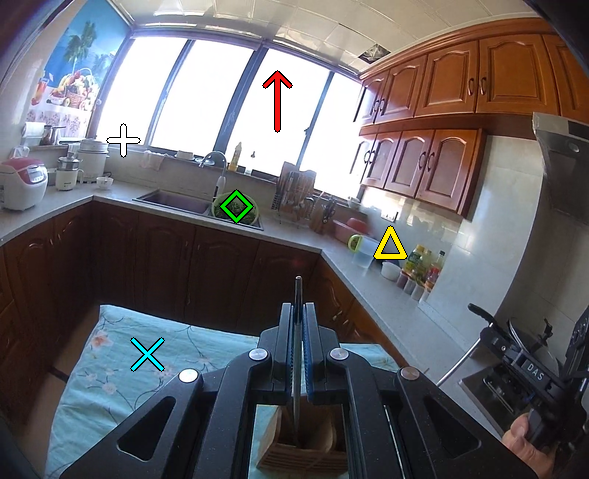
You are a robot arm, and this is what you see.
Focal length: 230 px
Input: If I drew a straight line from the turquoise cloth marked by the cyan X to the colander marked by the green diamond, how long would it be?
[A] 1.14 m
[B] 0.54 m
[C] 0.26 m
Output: A
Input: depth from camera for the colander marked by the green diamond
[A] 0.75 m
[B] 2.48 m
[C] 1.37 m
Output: C
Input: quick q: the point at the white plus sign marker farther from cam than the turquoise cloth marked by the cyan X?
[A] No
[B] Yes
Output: B
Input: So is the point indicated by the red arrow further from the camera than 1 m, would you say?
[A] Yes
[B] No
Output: A
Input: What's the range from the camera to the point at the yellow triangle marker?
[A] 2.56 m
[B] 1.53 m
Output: B
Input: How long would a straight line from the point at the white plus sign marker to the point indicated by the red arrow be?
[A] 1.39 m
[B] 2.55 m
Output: A
